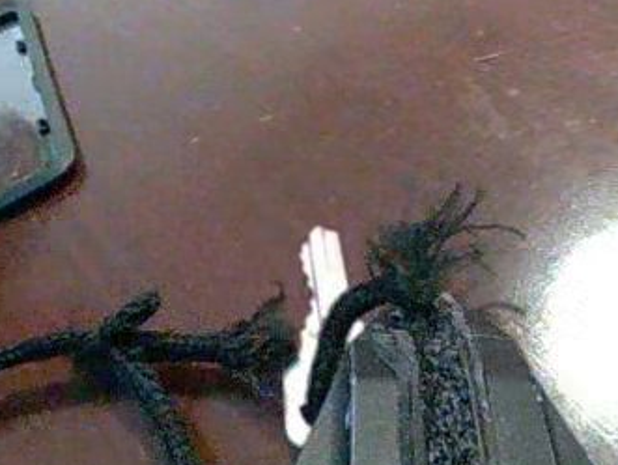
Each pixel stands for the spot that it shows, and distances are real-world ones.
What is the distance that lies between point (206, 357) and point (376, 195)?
0.05 meters

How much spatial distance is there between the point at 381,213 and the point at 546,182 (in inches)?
1.34

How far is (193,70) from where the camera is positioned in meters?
0.21

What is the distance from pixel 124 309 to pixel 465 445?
8.5cm

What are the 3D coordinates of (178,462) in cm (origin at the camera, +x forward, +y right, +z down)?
(12.7, -2.2, 3.8)

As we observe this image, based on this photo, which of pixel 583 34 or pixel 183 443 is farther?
pixel 583 34

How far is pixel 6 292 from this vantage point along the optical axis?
0.18 meters

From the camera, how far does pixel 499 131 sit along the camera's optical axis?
0.535 ft

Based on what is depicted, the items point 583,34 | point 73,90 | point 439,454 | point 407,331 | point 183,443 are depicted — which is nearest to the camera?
point 439,454

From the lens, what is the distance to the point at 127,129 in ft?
0.67

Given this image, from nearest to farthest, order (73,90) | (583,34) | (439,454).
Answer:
(439,454) → (583,34) → (73,90)

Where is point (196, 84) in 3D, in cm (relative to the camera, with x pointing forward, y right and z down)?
(20.6, -3.0, -4.0)

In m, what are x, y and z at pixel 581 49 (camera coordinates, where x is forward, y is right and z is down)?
(0.172, 0.063, -0.042)

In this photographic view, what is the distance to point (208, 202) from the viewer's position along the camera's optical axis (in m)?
0.17

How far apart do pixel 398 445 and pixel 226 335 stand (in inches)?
2.83

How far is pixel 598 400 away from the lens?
4.68 inches

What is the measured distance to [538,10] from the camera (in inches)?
7.29

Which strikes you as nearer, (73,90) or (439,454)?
(439,454)

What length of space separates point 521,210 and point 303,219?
0.150 feet

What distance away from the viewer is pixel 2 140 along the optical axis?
0.705ft

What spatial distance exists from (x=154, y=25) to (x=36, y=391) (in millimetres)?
123

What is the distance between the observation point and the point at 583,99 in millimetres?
162

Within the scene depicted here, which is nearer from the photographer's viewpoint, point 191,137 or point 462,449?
point 462,449
